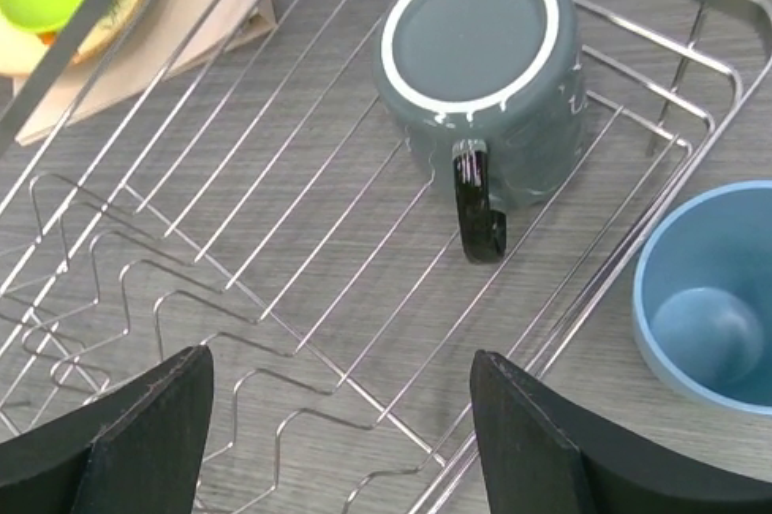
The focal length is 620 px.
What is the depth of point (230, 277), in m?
0.39
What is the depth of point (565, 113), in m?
0.26
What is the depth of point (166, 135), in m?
0.44
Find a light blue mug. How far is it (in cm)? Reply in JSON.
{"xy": [744, 299], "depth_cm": 28.8}
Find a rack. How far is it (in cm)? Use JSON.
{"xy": [236, 306], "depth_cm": 38.8}
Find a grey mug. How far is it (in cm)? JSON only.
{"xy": [483, 54], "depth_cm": 24.2}
